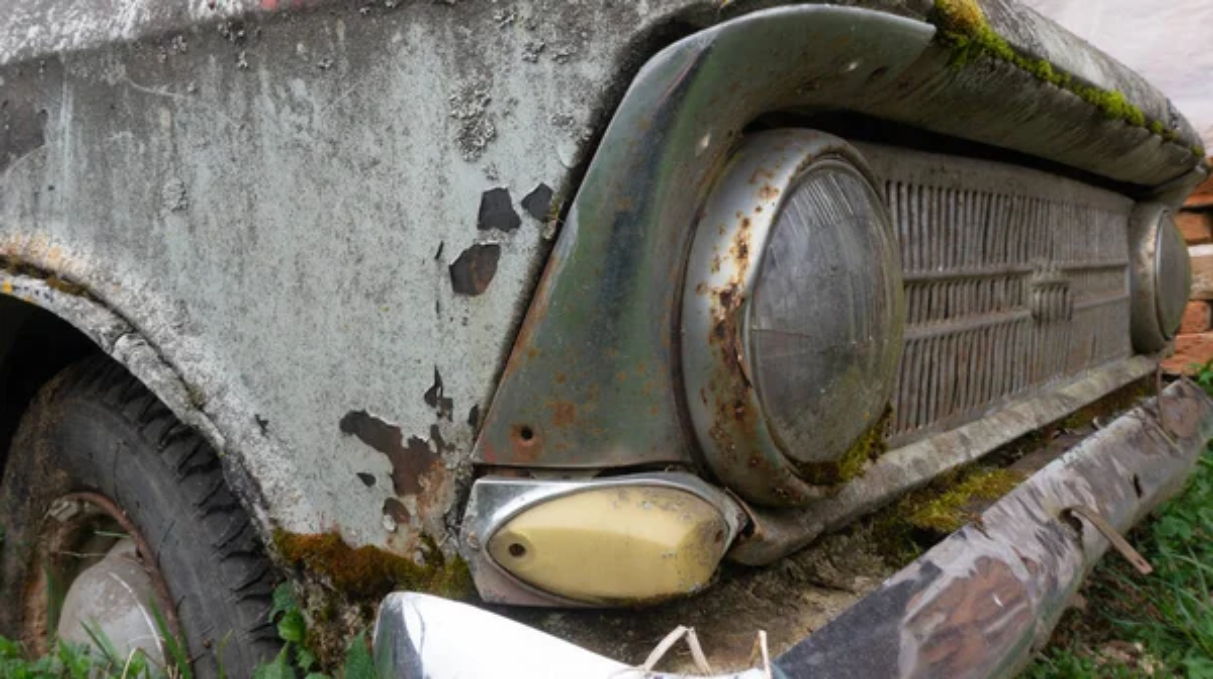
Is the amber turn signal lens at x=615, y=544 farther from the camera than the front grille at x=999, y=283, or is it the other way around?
the front grille
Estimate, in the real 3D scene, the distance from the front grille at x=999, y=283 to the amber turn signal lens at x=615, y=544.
61.3 cm
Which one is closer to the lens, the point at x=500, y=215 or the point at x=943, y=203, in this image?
the point at x=500, y=215
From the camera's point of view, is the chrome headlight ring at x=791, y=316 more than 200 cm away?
no
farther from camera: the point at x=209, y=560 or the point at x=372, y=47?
the point at x=209, y=560
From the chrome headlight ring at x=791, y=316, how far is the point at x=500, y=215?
17.2 cm
